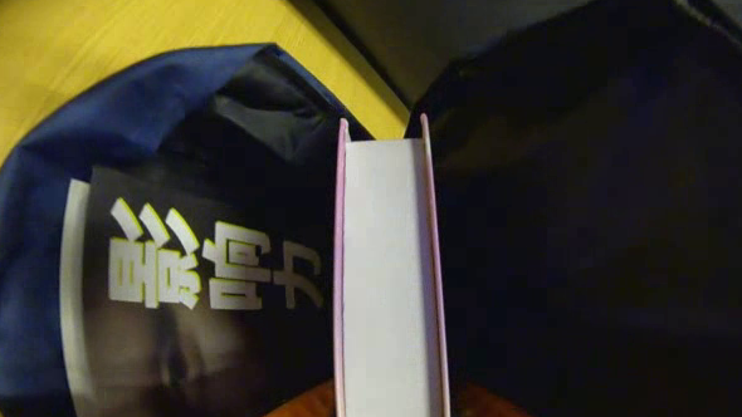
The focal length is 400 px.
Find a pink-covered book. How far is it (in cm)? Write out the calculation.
Pixel: (385, 299)
Edges: (333, 348), (443, 342)
Size in pixels = √((443 − 333)² + (348 − 342)²) = 110 px
True size ≈ 3.3 cm
Depth = focal length × true size / size in pixels = 400 × 3.3 / 110 = 12.0 cm
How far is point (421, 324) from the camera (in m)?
0.118
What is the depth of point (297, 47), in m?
0.357
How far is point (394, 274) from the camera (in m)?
0.127
